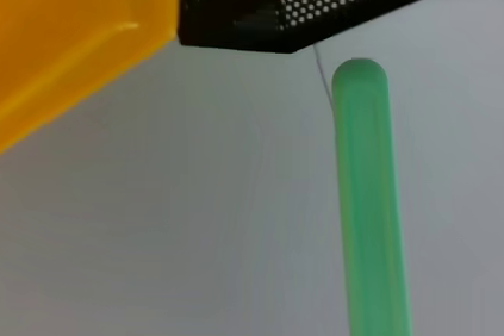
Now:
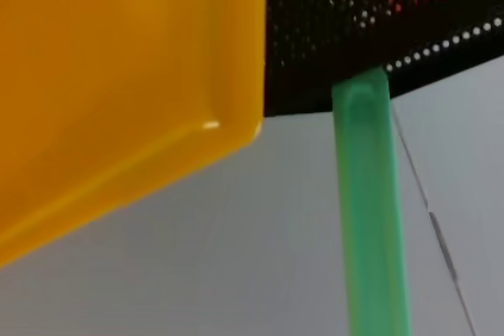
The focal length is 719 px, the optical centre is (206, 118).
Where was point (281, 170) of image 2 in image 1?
[214, 134]
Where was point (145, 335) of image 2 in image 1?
[74, 281]
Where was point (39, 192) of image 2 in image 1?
out of view
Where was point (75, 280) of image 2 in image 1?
[6, 225]
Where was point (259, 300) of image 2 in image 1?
[186, 255]
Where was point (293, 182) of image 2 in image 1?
[225, 146]
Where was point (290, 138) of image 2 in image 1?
[224, 104]
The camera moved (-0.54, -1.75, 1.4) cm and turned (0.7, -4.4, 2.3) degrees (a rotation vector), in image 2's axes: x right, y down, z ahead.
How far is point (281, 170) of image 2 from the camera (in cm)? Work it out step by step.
In image 1: (214, 134)
Lens distortion: small
With the camera's turn undone = (214, 134) rotated by (-0.7, 4.4, -2.3) degrees = (270, 141)
Disparity in y = 141 - 170 = -29 px
Pixels from centre = 141 - 118 = 23 px
Depth = (focal length × move down - pixels from centre × move ahead) / disparity = (719 × (-1.75) - 23 × 1.4) / (-29) = (-1258.25 - 32.2) / (-29) = -1290.45 / (-29) = 44.5 cm
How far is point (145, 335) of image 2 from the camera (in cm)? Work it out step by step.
In image 1: (74, 281)
Lens distortion: small
With the camera's turn undone = (74, 281) rotated by (-0.7, 4.4, -2.3) degrees = (137, 292)
Disparity in y = 292 - 335 = -43 px
Pixels from centre = 292 - 118 = 174 px
Depth = (focal length × move down - pixels from centre × move ahead) / disparity = (719 × (-1.75) - 174 × 1.4) / (-43) = (-1258.25 - 243.6) / (-43) = -1501.85 / (-43) = 34.9 cm
